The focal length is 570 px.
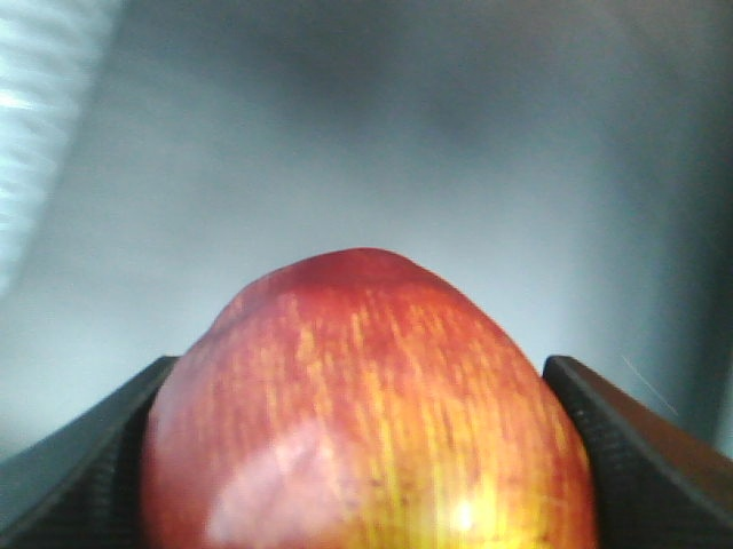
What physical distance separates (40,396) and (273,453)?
0.292 meters

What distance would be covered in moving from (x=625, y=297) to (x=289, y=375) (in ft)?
0.973

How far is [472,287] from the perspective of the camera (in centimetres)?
32.7

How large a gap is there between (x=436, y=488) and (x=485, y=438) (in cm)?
1.3

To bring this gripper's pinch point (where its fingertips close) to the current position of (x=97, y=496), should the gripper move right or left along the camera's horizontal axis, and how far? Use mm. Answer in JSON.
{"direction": "left", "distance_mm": 34}

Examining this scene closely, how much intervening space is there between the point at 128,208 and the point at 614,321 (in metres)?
0.282

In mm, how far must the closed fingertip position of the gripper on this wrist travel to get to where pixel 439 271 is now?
211

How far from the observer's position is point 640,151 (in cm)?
33.4

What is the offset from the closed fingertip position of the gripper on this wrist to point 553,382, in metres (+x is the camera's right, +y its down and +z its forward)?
(0.035, -0.006, -0.012)

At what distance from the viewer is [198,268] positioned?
0.319 meters

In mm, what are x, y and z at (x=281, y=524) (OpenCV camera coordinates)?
(-11, 34, 71)

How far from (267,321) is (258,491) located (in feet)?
0.083

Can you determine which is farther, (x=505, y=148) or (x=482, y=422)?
(x=505, y=148)

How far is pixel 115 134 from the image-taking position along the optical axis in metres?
0.319

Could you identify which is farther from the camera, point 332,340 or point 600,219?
point 600,219

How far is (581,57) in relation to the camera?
33.5cm

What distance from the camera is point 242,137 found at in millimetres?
324

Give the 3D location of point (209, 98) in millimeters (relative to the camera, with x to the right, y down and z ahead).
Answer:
(-89, -89, 324)

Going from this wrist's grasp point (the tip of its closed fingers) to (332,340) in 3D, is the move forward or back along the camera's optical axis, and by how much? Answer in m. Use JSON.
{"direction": "back", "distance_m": 0.037}

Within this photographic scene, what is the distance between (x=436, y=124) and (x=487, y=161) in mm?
37

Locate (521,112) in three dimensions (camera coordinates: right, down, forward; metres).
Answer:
(0.090, -0.083, 0.333)

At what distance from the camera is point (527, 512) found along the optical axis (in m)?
0.079

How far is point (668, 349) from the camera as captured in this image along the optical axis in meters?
0.329

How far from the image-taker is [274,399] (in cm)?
7.8

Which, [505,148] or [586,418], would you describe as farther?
[505,148]
